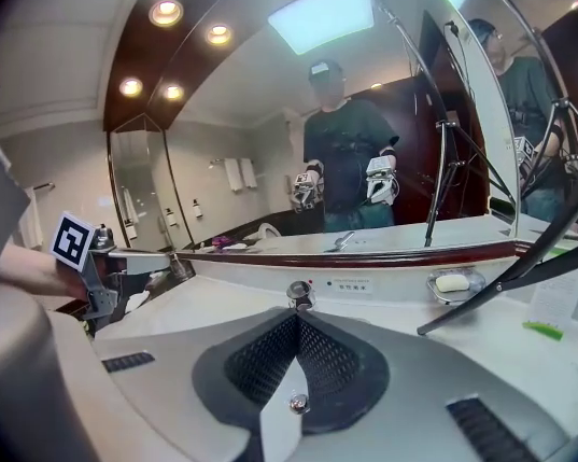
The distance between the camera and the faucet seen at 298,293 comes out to 11.9 inches.
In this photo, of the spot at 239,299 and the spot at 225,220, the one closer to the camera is the spot at 239,299.
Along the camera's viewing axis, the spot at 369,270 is 12.5 inches out.
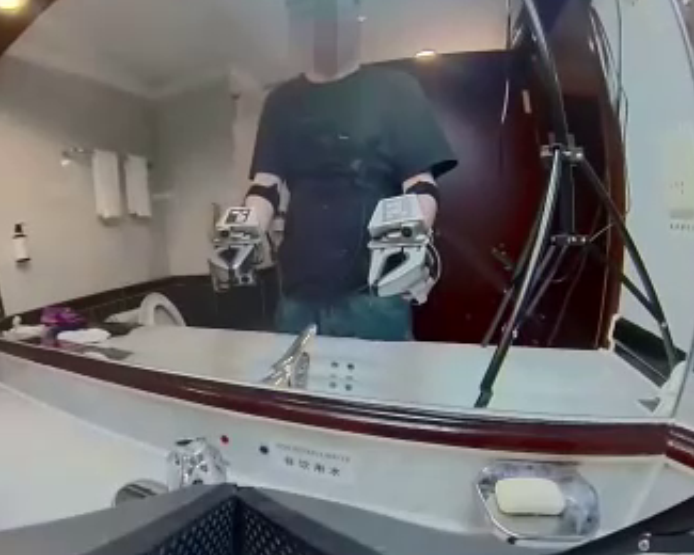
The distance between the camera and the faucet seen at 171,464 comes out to 8.7 inches.
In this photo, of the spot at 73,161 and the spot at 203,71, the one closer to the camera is the spot at 73,161.
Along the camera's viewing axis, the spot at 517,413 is 11.1 inches out.
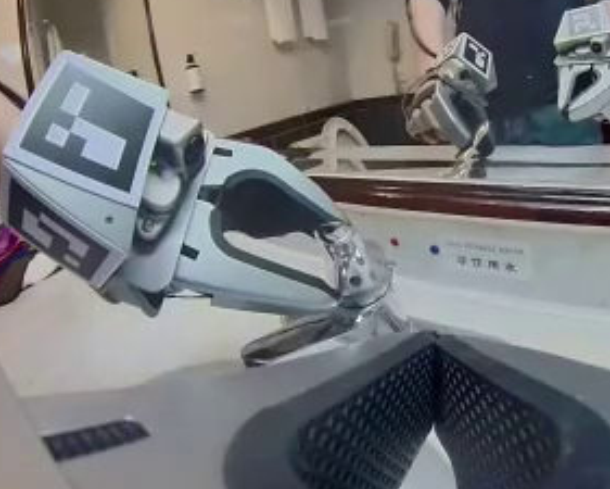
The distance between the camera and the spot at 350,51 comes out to 70.6 inches.
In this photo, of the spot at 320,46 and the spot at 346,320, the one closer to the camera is the spot at 346,320.
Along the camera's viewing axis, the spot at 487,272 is 11.8 inches out.
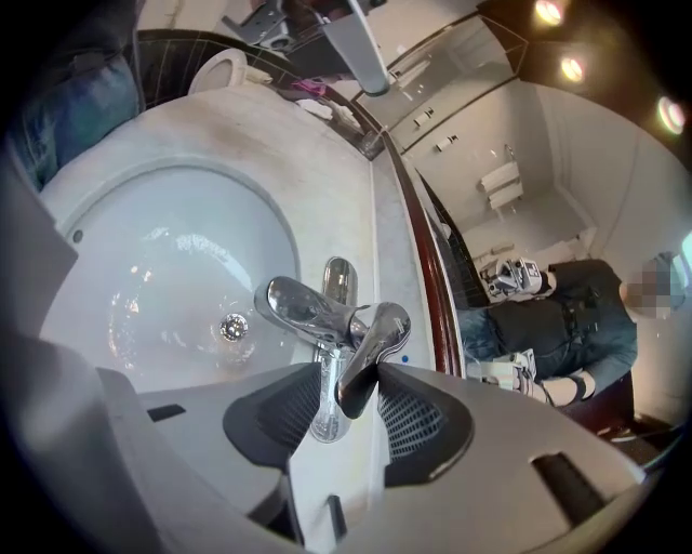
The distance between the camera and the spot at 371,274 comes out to 12.9 inches.
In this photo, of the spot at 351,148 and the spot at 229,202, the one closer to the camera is the spot at 229,202.
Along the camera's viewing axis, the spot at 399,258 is 12.2 inches out.
